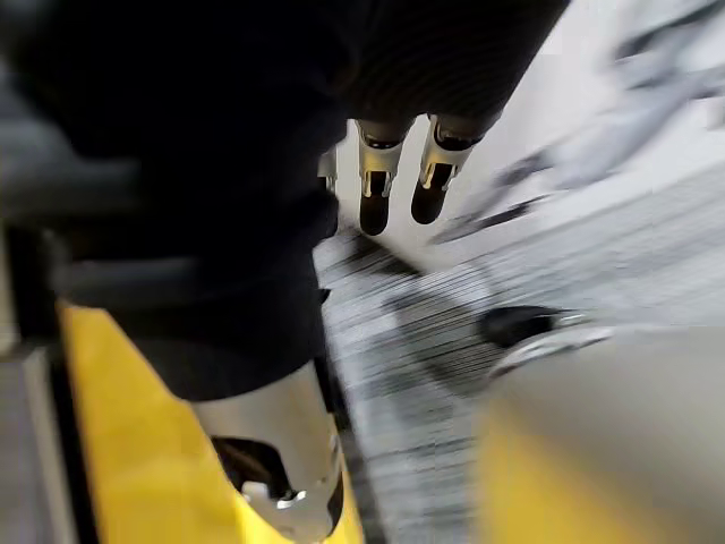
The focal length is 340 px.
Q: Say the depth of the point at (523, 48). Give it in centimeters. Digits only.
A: 6.8
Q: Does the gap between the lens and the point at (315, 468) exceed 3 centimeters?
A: Yes.
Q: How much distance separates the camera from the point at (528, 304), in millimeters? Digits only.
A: 490
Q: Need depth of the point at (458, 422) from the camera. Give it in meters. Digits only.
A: 0.521
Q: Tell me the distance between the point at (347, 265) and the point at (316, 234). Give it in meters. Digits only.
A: 0.535
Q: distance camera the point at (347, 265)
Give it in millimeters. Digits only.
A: 599
